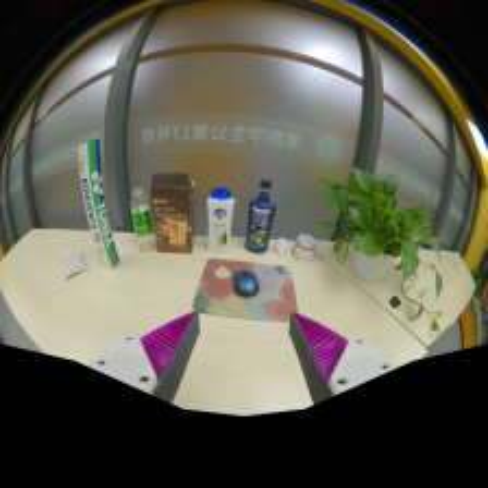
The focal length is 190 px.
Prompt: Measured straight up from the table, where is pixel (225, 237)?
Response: 0.060m.

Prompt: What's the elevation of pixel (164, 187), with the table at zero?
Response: 0.218m.

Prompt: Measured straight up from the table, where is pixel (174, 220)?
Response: 0.120m.

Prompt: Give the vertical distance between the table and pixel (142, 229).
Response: 0.085m.

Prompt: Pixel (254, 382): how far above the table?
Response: 0.000m.

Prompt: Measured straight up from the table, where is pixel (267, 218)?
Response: 0.133m.

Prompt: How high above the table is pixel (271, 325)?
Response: 0.000m.

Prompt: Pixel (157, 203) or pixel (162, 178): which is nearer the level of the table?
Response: Pixel (157, 203).

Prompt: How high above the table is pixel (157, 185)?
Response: 0.223m.

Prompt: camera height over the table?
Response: 0.368m.

